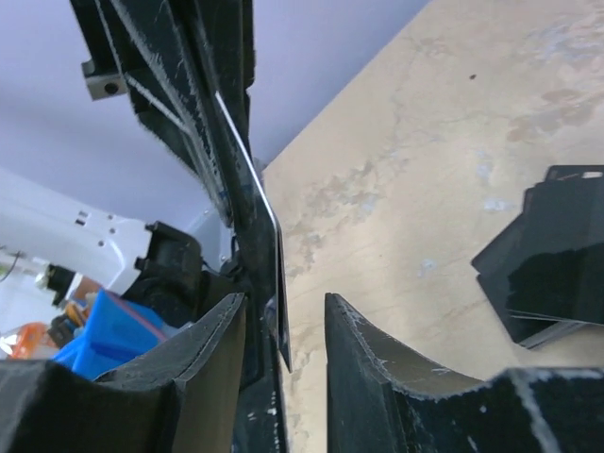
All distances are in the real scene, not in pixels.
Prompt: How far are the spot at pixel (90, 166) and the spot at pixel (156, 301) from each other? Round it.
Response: 36 cm

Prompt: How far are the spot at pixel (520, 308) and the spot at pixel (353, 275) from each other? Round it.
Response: 18 cm

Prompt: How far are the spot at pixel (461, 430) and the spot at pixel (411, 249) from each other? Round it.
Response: 33 cm

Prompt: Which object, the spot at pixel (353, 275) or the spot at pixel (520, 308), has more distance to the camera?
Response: the spot at pixel (353, 275)

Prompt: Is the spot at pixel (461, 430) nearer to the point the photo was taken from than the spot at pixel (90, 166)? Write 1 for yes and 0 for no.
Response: 1

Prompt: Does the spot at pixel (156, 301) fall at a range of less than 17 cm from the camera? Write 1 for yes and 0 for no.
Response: 0

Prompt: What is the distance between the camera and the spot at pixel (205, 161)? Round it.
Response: 15 cm

